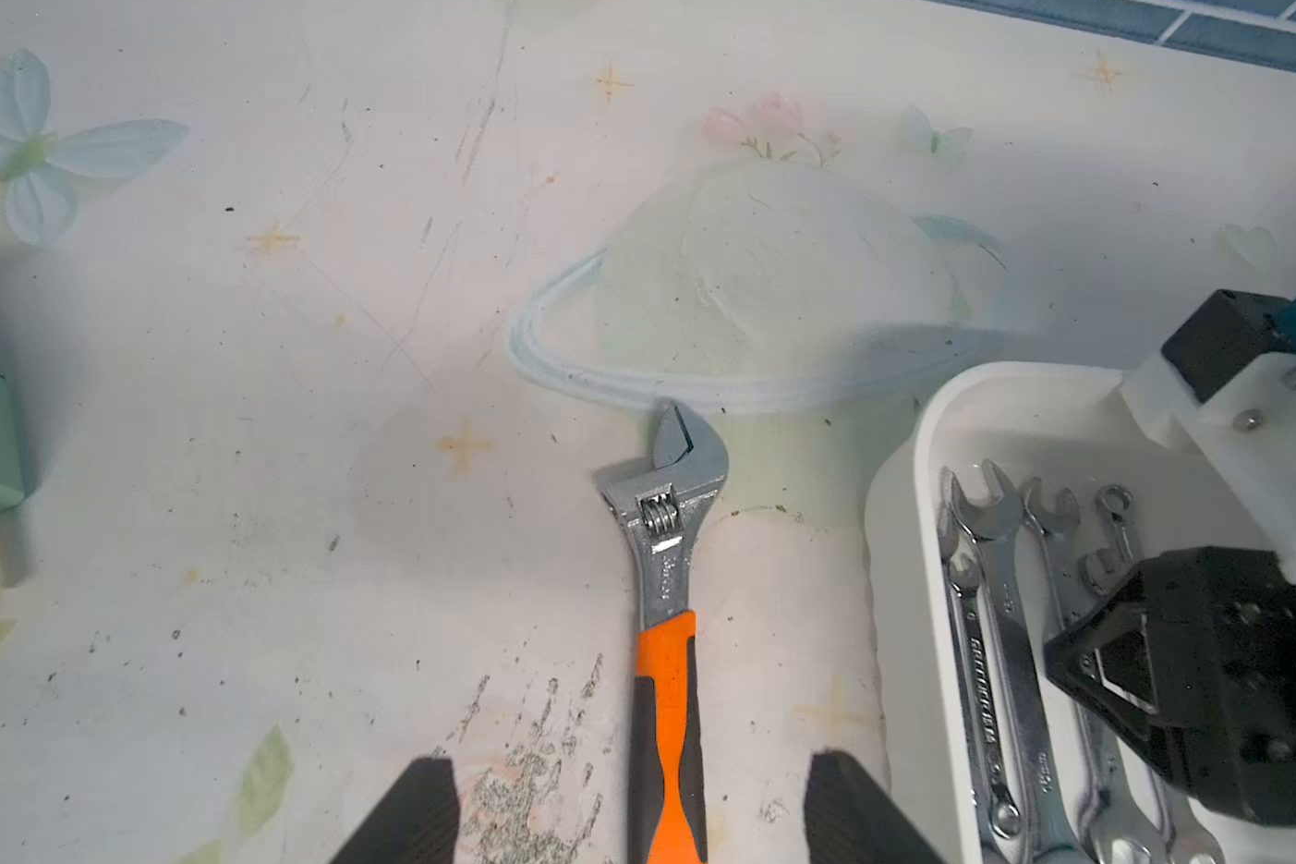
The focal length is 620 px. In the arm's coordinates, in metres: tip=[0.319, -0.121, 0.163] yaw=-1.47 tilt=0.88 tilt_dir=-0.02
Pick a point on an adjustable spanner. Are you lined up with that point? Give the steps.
Adjustable spanner: pixel (665, 546)
Going straight down, the gripper lands at: (572, 717)
Gap right in the picture ≈ 0.035 m
Gap up in the picture ≈ 0.059 m
Picture right, in the arm's axes = (cos(yaw), sin(yaw)) = (cos(-1.47), sin(-1.47)) = (0.101, -0.995)
Picture up, in the arm's axes = (-sin(yaw), cos(yaw)) = (0.995, 0.101)
Move = gap right × picture right + gap up × picture up = 0.035 × (0.101, -0.995) + 0.059 × (0.995, 0.101) = (0.062, -0.029) m
Target = tip + move = (0.319, -0.121) + (0.062, -0.029) = (0.381, -0.150) m
Length of the move = √(0.062² + (-0.029)²) = 0.068 m
Lined up (within 0.02 m)? 0.068 ≥ 0.02, so no
